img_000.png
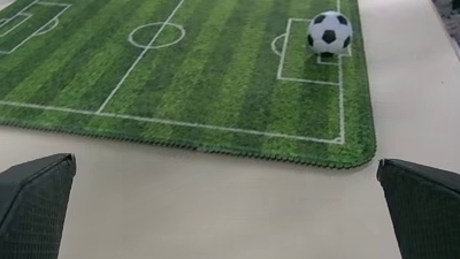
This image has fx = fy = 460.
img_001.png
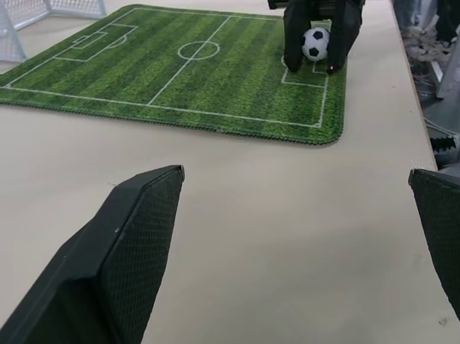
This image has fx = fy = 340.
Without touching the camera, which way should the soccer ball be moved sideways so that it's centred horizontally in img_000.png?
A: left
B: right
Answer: A
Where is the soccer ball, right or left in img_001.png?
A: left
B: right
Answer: B
